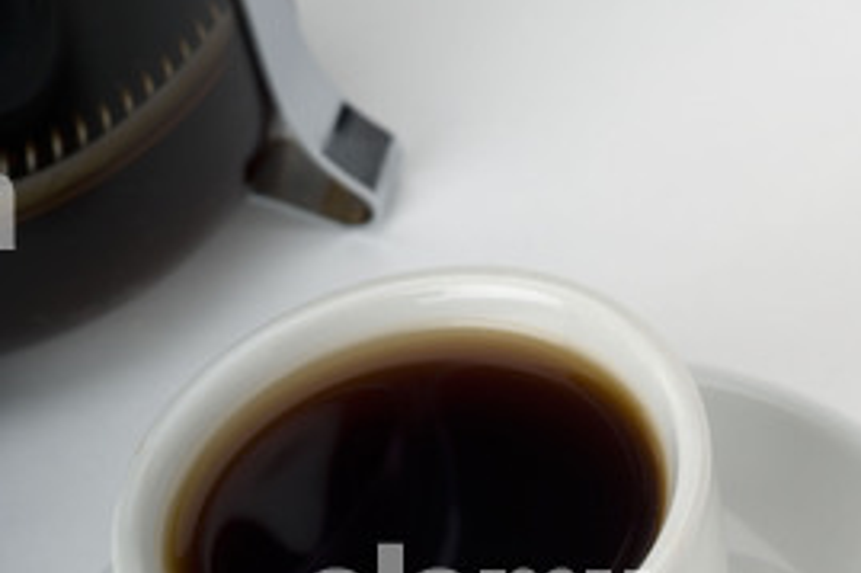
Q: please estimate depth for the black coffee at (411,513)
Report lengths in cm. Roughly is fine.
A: 45
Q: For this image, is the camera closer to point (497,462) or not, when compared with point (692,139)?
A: Yes
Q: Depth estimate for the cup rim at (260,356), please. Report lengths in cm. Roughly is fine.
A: 47
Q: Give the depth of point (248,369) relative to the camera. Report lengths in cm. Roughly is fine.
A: 47
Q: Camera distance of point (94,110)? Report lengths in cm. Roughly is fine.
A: 53
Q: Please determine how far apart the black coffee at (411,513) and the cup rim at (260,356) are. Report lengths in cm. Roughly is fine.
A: 3
